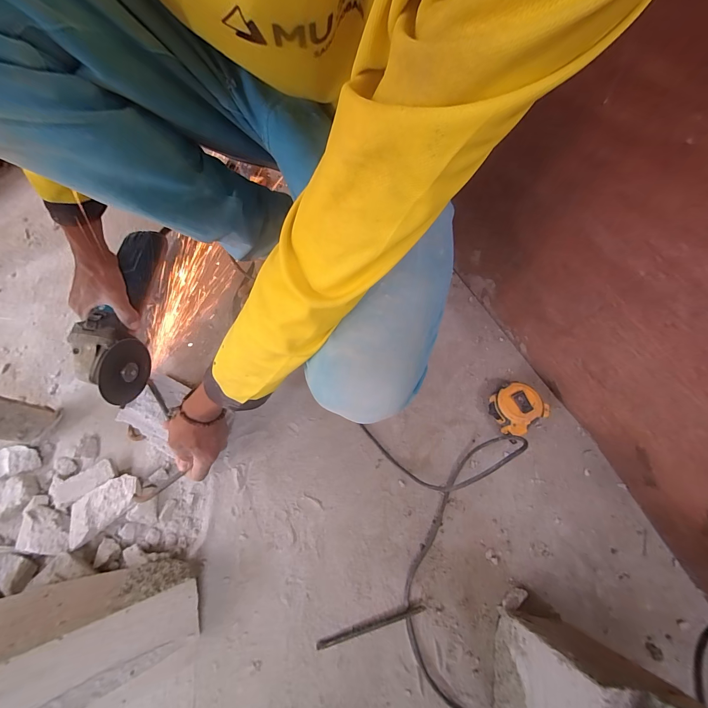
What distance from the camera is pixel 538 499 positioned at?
18.96 inches

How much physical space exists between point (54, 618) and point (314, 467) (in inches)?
12.86

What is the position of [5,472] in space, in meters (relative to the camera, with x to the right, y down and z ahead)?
(-0.541, 0.183, 0.474)

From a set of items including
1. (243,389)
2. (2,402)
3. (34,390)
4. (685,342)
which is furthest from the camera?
(34,390)

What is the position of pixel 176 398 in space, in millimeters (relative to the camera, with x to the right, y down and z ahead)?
(-291, 72, 500)

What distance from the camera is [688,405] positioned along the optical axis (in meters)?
0.389

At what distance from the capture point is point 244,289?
58.4cm

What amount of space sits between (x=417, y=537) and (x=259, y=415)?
31.3 cm

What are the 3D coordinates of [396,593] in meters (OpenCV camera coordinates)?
(0.059, 0.337, 0.430)

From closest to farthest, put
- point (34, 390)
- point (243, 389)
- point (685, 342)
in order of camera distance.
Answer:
point (243, 389), point (685, 342), point (34, 390)

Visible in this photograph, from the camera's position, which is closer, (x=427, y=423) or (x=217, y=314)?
(x=427, y=423)

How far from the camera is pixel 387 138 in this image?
0.151 m

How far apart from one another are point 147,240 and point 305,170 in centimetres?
36.2

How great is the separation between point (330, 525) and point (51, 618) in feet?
1.066

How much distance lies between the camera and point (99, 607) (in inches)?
13.64

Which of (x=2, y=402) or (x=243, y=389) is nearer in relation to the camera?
(x=243, y=389)

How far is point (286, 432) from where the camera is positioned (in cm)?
51.3

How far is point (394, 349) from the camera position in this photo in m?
0.265

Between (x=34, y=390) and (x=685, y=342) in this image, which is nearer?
(x=685, y=342)

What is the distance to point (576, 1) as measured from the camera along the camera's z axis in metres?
0.104

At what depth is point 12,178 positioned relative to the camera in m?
0.695

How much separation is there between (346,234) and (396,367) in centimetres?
12.1

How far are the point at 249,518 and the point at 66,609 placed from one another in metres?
0.209
